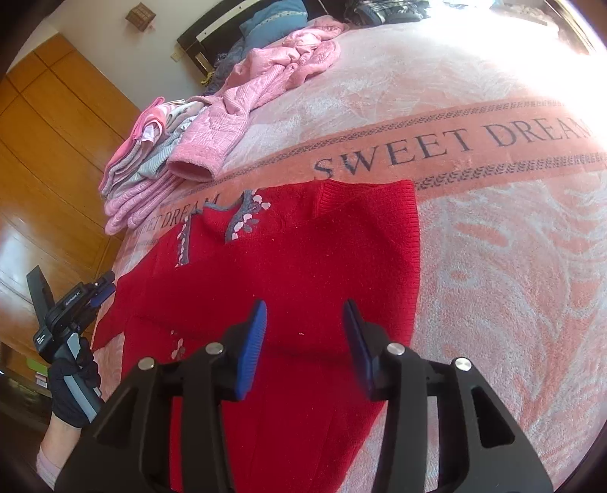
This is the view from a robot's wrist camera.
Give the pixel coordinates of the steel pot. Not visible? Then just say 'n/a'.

n/a

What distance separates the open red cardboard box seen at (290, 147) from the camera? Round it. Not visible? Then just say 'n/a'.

n/a

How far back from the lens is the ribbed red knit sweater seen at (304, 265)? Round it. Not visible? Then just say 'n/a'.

Around 19 cm

